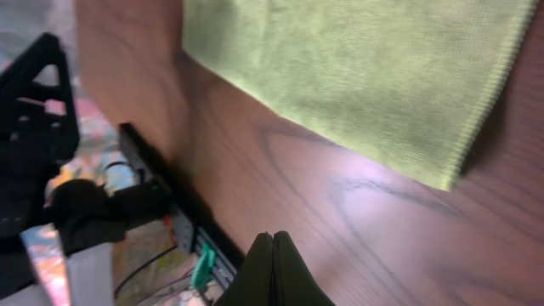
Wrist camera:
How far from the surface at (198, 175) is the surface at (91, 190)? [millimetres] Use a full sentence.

The surface at (198, 175) lies at a distance from the surface at (91, 190) of about 141 mm.

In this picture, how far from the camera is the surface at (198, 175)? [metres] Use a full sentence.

The camera is separated from the surface at (198, 175) by 0.392 m.

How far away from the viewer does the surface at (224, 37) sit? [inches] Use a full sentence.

Looking through the camera, the surface at (224, 37) is about 11.5 in away.

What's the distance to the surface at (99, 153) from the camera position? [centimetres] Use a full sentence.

The distance from the camera to the surface at (99, 153) is 125.8 cm.

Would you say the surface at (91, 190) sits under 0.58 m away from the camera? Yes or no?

yes

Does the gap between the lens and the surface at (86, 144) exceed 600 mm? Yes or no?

yes

